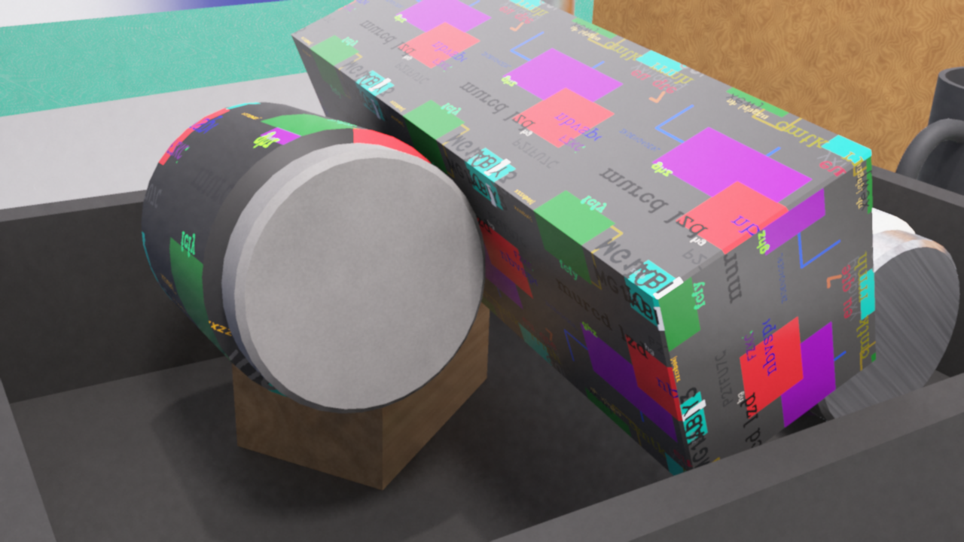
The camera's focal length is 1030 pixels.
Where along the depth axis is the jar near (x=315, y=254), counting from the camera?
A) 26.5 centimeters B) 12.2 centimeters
A

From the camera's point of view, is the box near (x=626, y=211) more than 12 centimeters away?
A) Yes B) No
A

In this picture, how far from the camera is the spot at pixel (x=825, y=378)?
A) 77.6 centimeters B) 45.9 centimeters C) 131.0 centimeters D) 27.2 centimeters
D

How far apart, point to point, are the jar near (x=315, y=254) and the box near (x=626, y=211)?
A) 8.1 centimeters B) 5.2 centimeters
A

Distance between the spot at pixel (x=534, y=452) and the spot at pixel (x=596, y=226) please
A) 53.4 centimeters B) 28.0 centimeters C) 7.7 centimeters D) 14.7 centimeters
D

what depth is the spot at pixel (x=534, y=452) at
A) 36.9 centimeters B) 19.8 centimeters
A

